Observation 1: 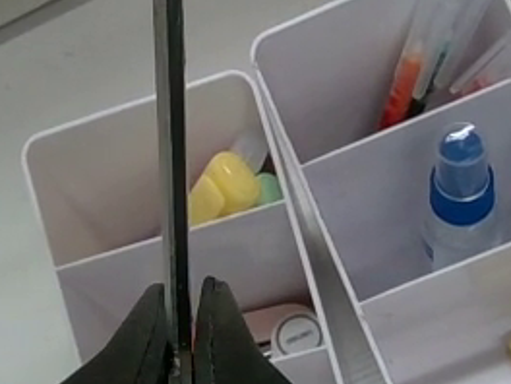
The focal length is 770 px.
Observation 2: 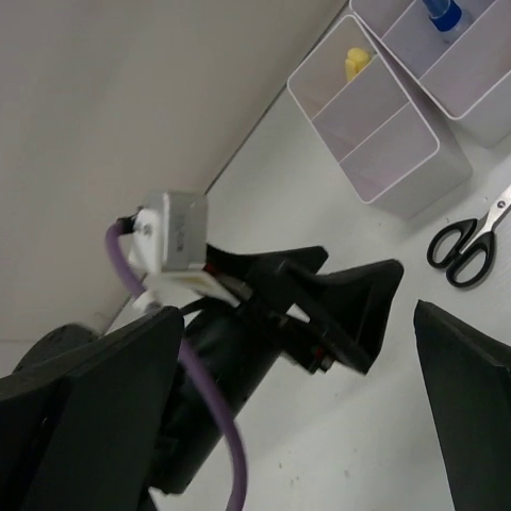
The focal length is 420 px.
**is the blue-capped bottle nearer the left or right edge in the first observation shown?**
right

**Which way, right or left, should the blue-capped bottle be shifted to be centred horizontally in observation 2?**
left

